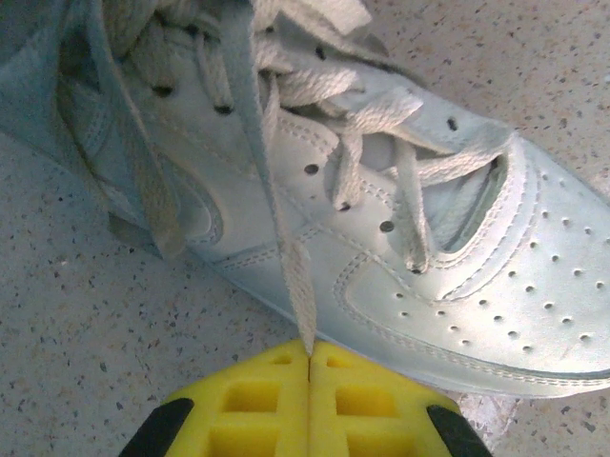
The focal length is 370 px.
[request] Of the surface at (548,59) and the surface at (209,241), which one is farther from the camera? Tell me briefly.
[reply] The surface at (548,59) is further.
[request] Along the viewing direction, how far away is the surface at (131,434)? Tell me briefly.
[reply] Roughly 16.3 cm.
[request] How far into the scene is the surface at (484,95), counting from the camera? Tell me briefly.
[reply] Maybe 17.0 cm.
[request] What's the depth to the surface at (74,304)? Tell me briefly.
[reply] Roughly 17.3 cm from the viewpoint.
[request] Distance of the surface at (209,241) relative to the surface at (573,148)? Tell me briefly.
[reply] 16.4 cm
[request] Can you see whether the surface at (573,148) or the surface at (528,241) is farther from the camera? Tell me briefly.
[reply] The surface at (573,148).
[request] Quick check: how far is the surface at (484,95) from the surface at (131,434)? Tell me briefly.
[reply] My estimate is 22.2 cm.
